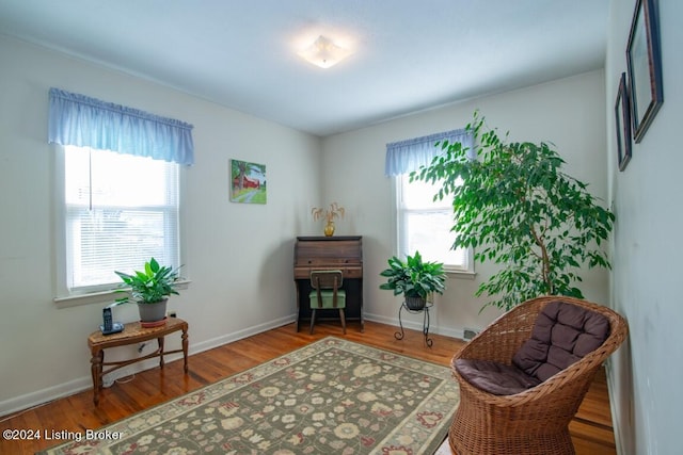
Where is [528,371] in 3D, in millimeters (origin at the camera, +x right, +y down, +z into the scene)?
(1078, 829, 1801)

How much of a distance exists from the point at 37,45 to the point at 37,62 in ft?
0.42

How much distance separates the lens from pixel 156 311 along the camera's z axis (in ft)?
8.60

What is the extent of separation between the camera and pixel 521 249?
224 cm

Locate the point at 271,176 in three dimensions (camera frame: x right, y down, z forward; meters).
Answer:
(-0.91, -0.67, 4.09)

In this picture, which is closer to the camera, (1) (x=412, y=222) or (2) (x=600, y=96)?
(2) (x=600, y=96)

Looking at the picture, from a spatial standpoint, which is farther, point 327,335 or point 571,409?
point 327,335

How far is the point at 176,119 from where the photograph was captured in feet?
10.3

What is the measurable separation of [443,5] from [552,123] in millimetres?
1766

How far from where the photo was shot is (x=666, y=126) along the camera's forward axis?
78 cm

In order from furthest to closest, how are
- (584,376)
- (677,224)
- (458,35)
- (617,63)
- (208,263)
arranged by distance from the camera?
(208,263) → (458,35) → (617,63) → (584,376) → (677,224)

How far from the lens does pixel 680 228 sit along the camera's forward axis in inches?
26.8

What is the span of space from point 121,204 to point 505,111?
12.7 feet

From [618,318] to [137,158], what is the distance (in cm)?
368

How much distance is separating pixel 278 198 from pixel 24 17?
104 inches

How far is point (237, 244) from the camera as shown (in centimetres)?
368

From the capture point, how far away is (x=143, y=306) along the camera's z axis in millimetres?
2584

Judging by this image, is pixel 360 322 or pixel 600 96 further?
pixel 360 322

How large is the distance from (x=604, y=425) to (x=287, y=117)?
409cm

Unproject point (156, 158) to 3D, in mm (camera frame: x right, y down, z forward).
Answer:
(-1752, -656, 2959)

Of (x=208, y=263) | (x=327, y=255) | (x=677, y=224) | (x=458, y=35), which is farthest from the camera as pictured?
(x=327, y=255)

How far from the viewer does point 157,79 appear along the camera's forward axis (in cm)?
295

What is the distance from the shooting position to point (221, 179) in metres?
3.53
